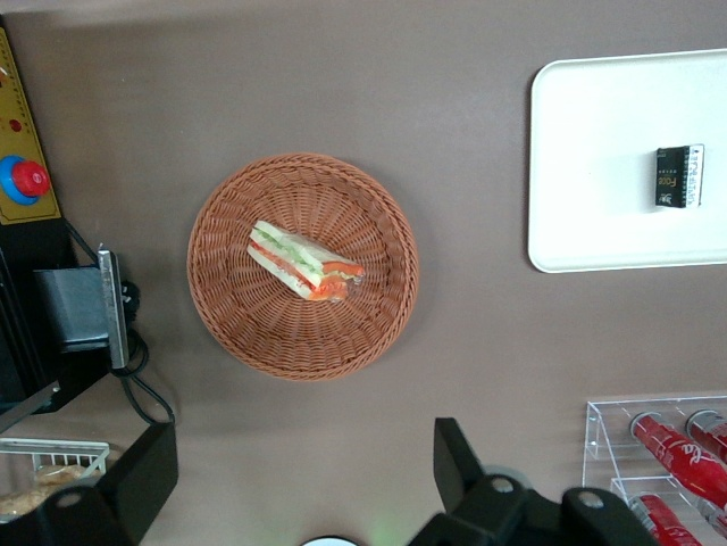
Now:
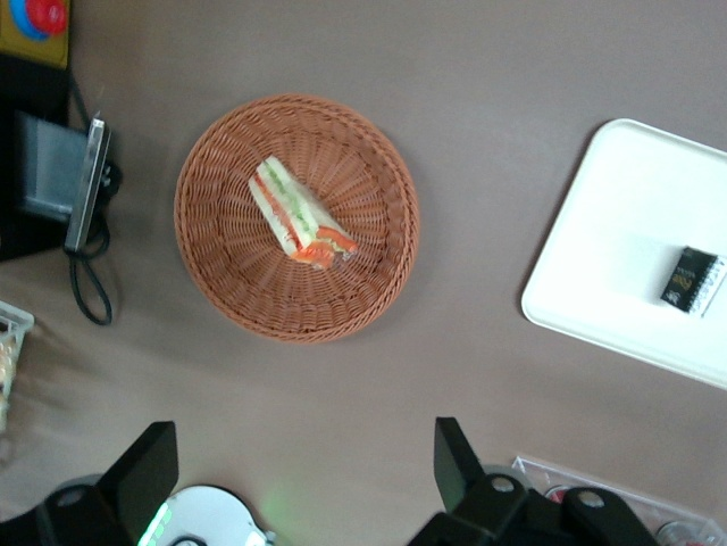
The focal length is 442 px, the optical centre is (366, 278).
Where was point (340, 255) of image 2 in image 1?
[351, 281]
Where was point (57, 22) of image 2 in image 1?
[42, 183]
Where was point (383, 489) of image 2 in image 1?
hidden
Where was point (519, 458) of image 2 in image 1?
[591, 403]
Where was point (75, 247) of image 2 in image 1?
[122, 367]
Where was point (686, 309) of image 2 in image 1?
[683, 205]
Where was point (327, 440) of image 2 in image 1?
[407, 454]
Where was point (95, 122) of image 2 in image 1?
[101, 253]
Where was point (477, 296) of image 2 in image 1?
[488, 269]
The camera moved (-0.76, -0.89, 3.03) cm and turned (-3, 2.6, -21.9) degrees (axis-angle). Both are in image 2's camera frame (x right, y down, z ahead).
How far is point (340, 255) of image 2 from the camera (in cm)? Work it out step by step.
Same point in image 1: (351, 281)
Lens distortion: small
Corrected for the turn = (351, 281) rotated by (3, -2.6, 21.9) degrees = (336, 249)
Disparity in y = 249 − 255 = -6 px, too small to triangulate
Depth ≈ 57.0 cm
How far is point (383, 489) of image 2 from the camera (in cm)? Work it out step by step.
Same point in image 1: hidden, so can't triangulate
Depth ≈ 67.6 cm
